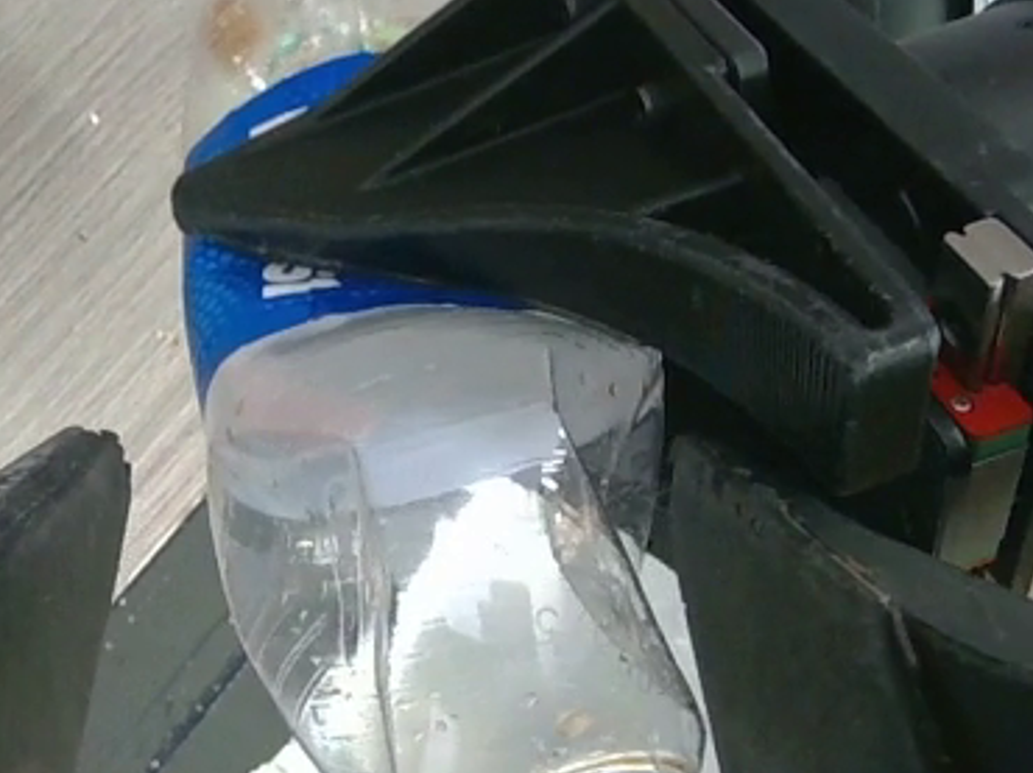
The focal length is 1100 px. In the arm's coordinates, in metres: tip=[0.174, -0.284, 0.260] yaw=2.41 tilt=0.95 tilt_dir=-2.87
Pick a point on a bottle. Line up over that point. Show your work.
Bottle: pixel (434, 459)
Going straight down, the gripper lands at: (396, 452)
Gap right in the image ~ -0.011 m (as if seen from straight overhead; perspective puts the point's pixel right of the landing spot)
Gap up in the image ~ 0.005 m
Image right, in the arm's axes = (cos(yaw), sin(yaw)) = (cos(2.41), sin(2.41)) = (-0.744, 0.668)
Image up, in the arm's axes = (-sin(yaw), cos(yaw)) = (-0.668, -0.744)
Move = gap right * image right + gap up * image up = -0.011 * (-0.744, 0.668) + 0.005 * (-0.668, -0.744) = (0.005, -0.011) m
Target = tip + move = (0.174, -0.284) + (0.005, -0.011) = (0.179, -0.295) m
Length of the move = sqrt(0.005**2 + (-0.011)**2) = 0.012 m
Lined up before the move (within 0.02 m)? 0.012 < 0.02, so yes
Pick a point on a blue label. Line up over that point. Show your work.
Blue label: pixel (241, 297)
Going straight down, the gripper lands at: (396, 452)
Gap right in the image ~ -0.007 m
Gap up in the image ~ 0.019 m
Image right, in the arm's axes = (cos(yaw), sin(yaw)) = (cos(2.41), sin(2.41)) = (-0.744, 0.668)
Image up, in the arm's axes = (-sin(yaw), cos(yaw)) = (-0.668, -0.744)
Move = gap right * image right + gap up * image up = -0.007 * (-0.744, 0.668) + 0.019 * (-0.668, -0.744) = (-0.007, -0.019) m
Target = tip + move = (0.174, -0.284) + (-0.007, -0.019) = (0.167, -0.303) m
Length of the move = sqrt((-0.007)**2 + (-0.019)**2) = 0.02025 m
Lined up before the move (within 0.02 m)? 0.02025 >= 0.02, so no
